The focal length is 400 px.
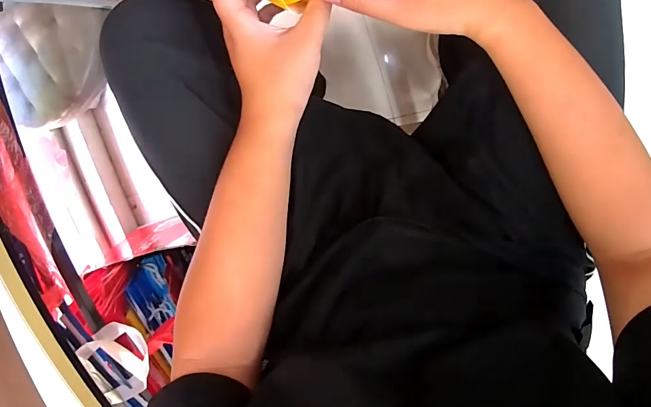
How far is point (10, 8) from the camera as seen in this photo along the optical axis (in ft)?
1.71

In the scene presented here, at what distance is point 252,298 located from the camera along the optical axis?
331 mm

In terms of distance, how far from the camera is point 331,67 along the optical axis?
0.89 meters

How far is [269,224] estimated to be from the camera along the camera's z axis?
0.34m

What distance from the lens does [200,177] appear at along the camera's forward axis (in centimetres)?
36.5

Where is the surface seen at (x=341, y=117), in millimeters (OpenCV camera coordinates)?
(18, -91, 416)

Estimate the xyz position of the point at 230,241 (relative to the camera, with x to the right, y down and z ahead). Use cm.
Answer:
(-7.9, 3.1, 32.7)

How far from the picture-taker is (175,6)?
1.157 ft

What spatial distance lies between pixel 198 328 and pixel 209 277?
0.05m

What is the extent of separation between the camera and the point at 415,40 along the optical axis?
2.735ft

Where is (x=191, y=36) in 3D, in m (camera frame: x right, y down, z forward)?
(-0.125, -0.163, 0.348)

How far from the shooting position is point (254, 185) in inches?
12.79

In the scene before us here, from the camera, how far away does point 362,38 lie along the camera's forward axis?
34.44 inches

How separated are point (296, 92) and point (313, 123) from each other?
8.0 cm
